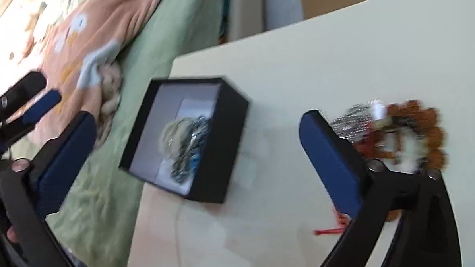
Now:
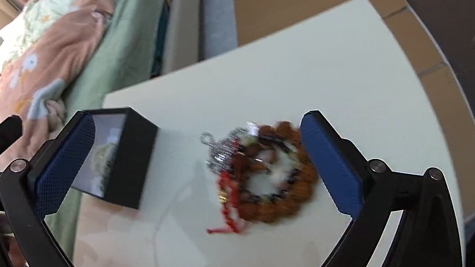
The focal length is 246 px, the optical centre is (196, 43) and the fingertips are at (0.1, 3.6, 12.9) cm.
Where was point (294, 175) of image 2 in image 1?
[422, 165]
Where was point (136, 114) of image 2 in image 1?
[227, 84]
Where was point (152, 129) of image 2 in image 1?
[243, 103]
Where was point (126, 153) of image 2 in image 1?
[218, 134]
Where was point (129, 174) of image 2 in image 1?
[219, 157]
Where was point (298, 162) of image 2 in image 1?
[427, 150]
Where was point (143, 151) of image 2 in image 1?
[234, 130]
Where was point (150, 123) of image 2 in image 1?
[240, 96]
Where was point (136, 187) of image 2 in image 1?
[224, 175]
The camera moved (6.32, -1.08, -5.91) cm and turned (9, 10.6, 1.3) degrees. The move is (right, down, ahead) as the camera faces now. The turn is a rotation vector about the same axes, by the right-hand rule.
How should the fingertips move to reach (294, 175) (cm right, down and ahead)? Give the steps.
Match in image 1: (422, 165)
Lens distortion: too large to triangulate
Depth ≈ 17.6 cm
Right of the camera ≈ 8.4 cm
Down from the camera ≈ 11.3 cm
Offset = (right, down, depth) − fingertips = (8.4, 11.3, 17.6) − (0.1, 3.6, 12.9) = (8.3, 7.7, 4.7) cm
Between the fingers? no
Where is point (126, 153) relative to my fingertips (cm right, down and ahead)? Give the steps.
Match in image 1: (218, 134)
Lens distortion: too large to triangulate
Depth ≈ 25.2 cm
Right of the camera ≈ -7.9 cm
Down from the camera ≈ 12.5 cm
Offset = (right, down, depth) − fingertips = (-7.9, 12.5, 25.2) − (0.1, 3.6, 12.9) = (-8.0, 8.9, 12.3) cm
Between the fingers? no
